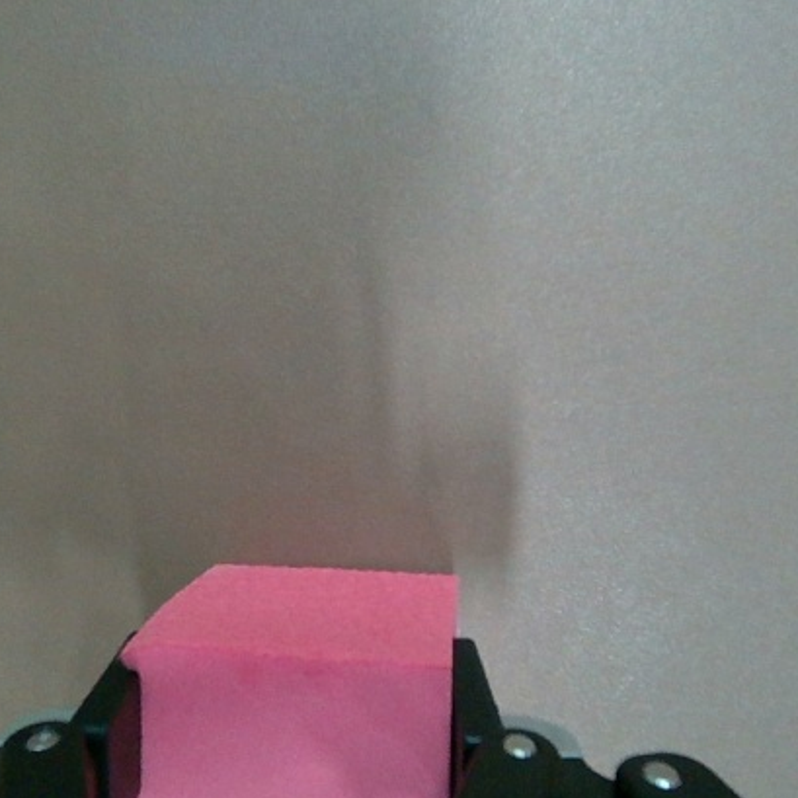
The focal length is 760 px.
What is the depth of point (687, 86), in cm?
17.0
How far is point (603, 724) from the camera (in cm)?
18.4
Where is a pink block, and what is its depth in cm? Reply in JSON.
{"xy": [297, 685], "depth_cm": 13.1}
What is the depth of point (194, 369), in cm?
18.6
